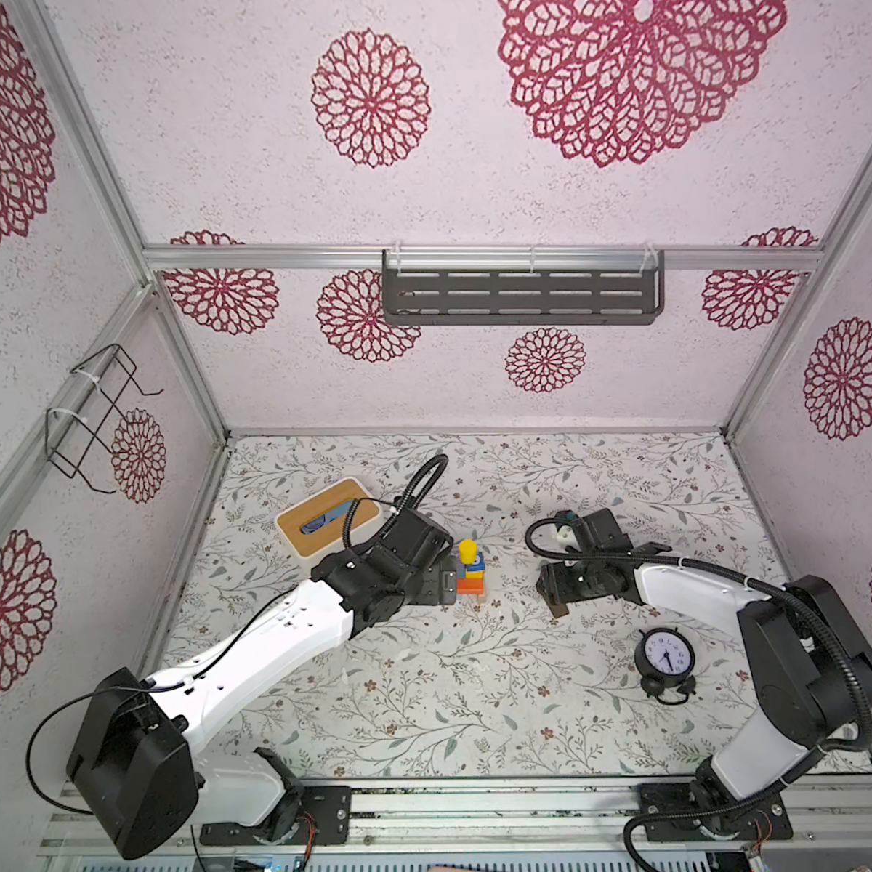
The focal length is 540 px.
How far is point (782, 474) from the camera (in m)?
1.11
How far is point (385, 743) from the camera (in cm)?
82.1
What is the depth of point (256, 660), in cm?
47.2
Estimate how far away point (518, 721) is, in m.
0.84
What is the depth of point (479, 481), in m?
1.15
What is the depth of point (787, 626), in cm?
48.3
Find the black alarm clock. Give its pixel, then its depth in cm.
(664, 657), 87.5 cm
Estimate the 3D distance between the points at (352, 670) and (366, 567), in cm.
38.4
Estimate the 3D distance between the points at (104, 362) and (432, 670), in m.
0.70
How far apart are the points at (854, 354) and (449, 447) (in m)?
0.77
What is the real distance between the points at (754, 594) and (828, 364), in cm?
67.7
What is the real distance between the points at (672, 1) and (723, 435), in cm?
83.3
